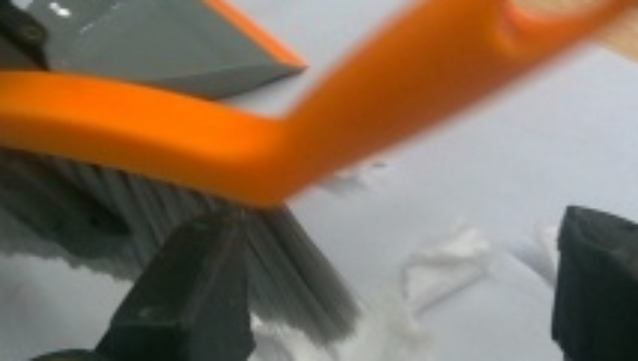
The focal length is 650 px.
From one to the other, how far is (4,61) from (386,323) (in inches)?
6.99

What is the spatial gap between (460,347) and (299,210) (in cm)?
11.5

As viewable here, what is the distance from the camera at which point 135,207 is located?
0.201 metres

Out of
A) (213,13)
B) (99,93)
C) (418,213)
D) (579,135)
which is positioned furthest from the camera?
(213,13)

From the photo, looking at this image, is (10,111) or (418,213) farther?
(418,213)

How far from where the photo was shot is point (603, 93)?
39.8 cm

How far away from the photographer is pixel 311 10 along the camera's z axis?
0.494m

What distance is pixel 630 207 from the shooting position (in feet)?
1.077

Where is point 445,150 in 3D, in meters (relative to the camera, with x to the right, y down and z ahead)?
(0.073, -0.017, 0.371)

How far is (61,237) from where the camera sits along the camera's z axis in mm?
200

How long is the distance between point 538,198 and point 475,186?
0.033 meters

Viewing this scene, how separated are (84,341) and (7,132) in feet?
0.471

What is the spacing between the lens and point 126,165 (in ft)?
0.552

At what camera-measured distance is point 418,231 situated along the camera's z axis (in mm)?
327

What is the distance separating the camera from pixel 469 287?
0.980ft

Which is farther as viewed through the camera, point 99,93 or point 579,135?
point 579,135

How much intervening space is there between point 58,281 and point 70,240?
0.444 ft

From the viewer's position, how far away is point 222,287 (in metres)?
0.083

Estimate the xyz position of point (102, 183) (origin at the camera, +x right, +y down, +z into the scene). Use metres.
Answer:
(-0.065, 0.001, 0.199)

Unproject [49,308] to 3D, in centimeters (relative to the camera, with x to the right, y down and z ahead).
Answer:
(-12.8, 6.1, 30.9)

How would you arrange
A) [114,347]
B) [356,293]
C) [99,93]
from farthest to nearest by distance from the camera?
[356,293] → [99,93] → [114,347]

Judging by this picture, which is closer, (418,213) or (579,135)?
(418,213)

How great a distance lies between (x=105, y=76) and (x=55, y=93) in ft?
0.951
